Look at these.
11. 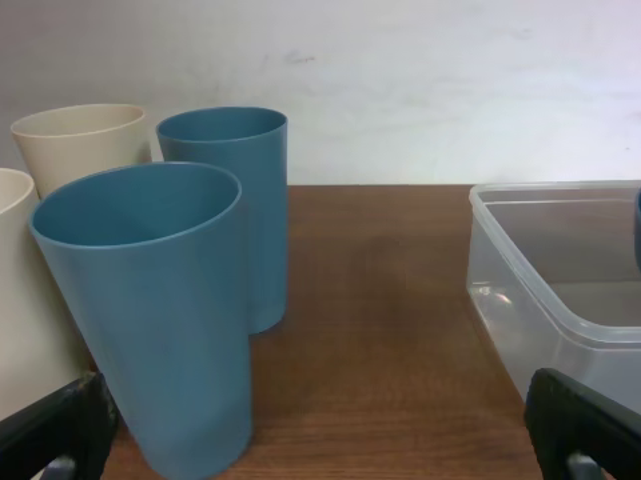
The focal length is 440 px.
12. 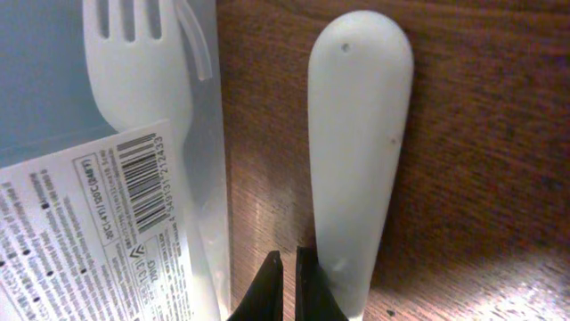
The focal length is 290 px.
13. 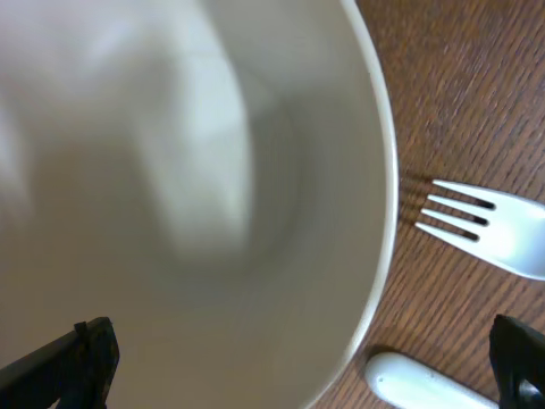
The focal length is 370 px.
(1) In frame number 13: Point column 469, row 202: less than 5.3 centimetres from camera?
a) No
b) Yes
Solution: a) No
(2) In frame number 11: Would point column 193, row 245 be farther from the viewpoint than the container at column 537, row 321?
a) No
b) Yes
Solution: a) No
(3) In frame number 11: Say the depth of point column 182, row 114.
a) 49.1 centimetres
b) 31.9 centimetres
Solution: b) 31.9 centimetres
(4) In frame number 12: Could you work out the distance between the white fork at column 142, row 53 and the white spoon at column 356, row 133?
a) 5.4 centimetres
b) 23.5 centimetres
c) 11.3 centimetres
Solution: a) 5.4 centimetres
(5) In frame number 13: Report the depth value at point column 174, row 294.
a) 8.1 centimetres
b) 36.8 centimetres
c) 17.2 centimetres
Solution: c) 17.2 centimetres
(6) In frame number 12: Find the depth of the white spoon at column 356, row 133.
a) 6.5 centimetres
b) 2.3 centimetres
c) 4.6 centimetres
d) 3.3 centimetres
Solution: a) 6.5 centimetres
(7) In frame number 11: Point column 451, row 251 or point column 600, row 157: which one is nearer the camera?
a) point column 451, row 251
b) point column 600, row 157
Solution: a) point column 451, row 251
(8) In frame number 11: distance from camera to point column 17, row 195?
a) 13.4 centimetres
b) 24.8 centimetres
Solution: b) 24.8 centimetres
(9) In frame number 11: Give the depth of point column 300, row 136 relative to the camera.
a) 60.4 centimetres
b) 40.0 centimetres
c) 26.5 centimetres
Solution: a) 60.4 centimetres
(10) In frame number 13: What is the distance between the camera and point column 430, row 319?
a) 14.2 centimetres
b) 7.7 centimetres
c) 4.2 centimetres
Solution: a) 14.2 centimetres
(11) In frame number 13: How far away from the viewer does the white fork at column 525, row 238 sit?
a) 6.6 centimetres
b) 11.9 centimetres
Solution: b) 11.9 centimetres
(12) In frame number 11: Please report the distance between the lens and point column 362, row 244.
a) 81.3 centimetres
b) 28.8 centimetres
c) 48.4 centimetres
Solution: c) 48.4 centimetres
